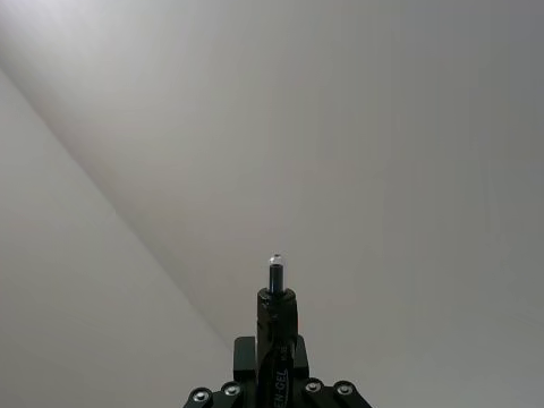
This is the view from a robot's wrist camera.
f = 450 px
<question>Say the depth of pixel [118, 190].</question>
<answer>784 mm</answer>
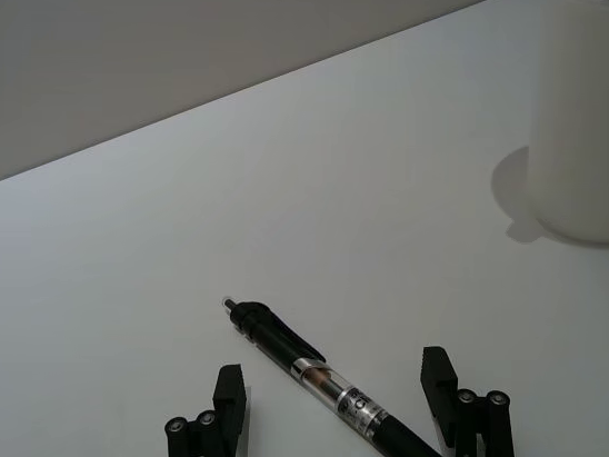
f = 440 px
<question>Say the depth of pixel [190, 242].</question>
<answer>266 mm</answer>
